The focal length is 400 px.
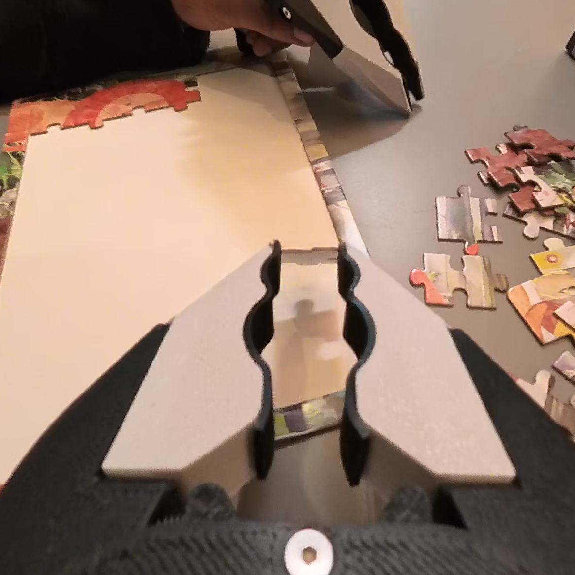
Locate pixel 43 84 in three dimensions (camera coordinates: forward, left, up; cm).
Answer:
(32.0, 18.8, 15.8)

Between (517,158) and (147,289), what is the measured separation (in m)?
0.232

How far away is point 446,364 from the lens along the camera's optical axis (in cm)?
8.2

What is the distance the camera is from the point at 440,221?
21.8 cm

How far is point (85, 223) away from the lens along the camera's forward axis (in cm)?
24.8

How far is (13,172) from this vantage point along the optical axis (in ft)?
0.915

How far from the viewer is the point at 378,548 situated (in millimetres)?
50

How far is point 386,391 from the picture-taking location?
0.076m

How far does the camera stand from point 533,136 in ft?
0.788

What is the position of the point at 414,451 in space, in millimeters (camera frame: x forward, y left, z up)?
(65, -22, -27)

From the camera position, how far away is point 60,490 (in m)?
0.063

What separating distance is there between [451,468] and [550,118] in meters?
0.282

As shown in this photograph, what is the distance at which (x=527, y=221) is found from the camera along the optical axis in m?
0.211

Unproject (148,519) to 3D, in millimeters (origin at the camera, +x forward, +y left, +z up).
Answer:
(59, 20, -33)

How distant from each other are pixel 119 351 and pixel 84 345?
1.9 cm
